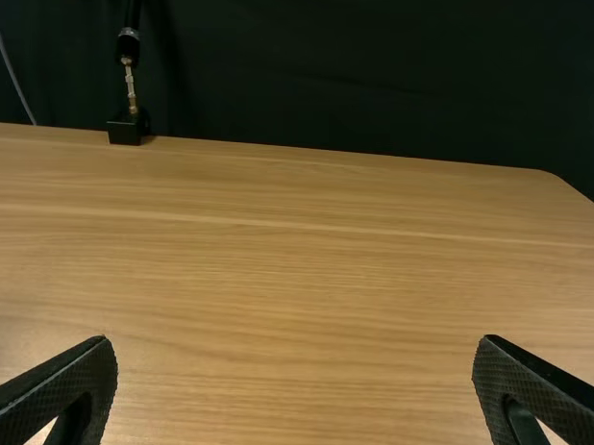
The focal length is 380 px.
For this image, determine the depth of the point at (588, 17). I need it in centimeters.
Roughly 57.7 centimeters.
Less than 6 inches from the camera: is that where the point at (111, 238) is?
no
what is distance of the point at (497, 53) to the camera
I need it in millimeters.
It's 608 millimeters away.
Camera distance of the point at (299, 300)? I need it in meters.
Roughly 0.324 meters.
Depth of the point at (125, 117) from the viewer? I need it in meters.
It's 0.565 meters away.
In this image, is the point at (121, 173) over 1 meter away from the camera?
no
